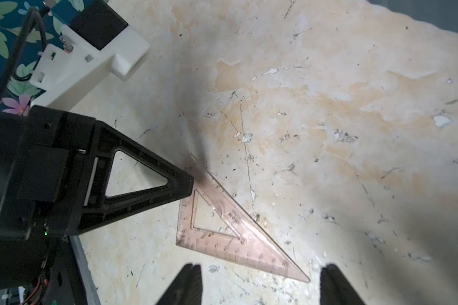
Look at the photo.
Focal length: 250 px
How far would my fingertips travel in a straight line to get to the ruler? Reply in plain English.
It's 0.092 metres.
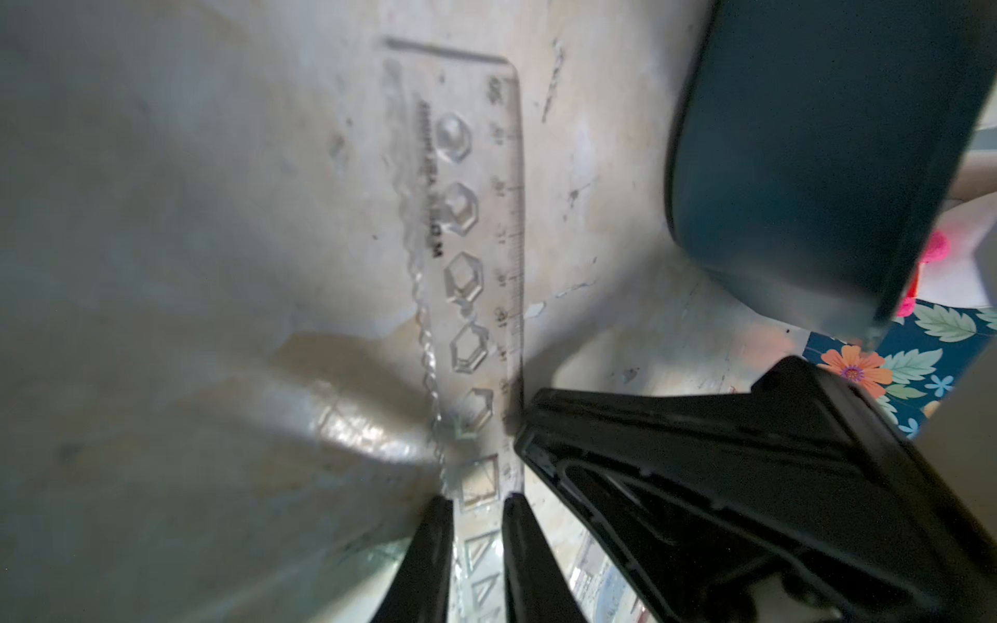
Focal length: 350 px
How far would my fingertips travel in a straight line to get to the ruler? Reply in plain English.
It's 0.093 metres.
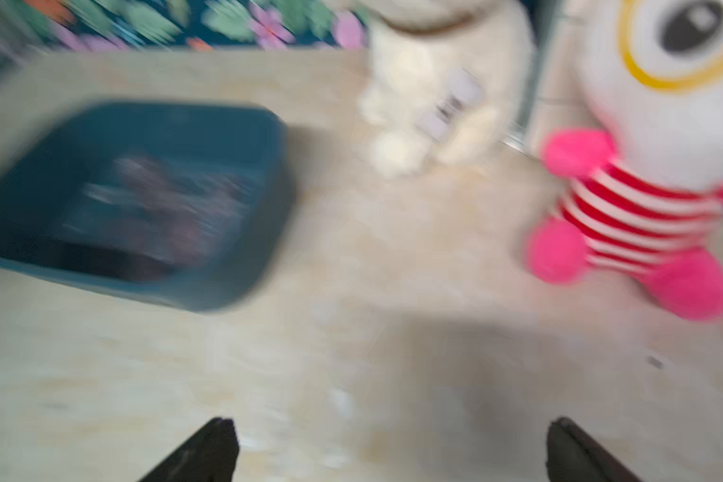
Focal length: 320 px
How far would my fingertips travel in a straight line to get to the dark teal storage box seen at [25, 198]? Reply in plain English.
It's 0.421 metres.
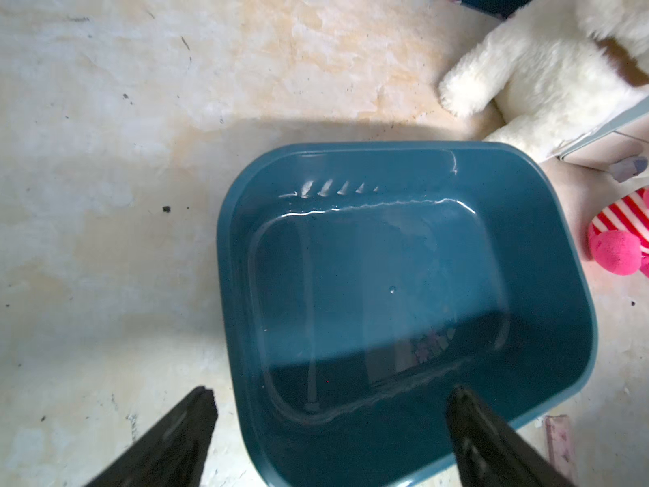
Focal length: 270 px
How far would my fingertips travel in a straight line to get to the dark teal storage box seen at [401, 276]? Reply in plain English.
It's 0.139 metres.
